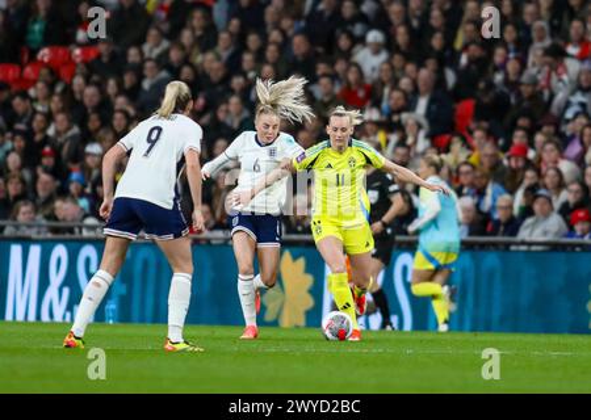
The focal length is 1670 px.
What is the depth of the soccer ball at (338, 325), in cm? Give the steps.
Edges: (321, 325), (351, 325)
True size: about 29.3 cm
Size in pixels = 351 - 321 = 30 px
Depth = focal length * true size / size in pixels = 1670 * 29.3 / 30 = 1631.0 cm
